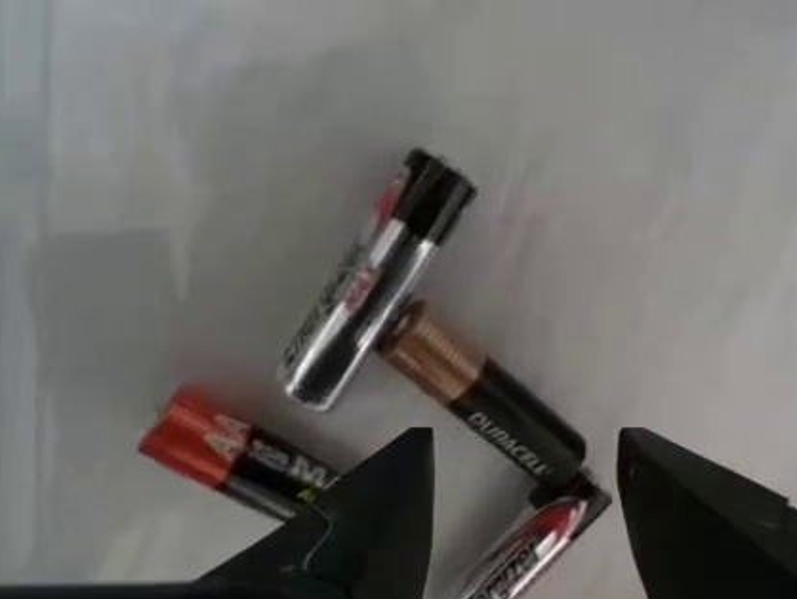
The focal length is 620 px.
From the camera's view, which side of the black-and-red battery at 233,456 should I push, right or left, to slide it toward the dark battery at 428,351?
[1] left [2] right
1
To move the view from the black-and-red battery at 233,456 over to the dark battery at 428,351, should the camera pan right or left?
[1] right [2] left
1
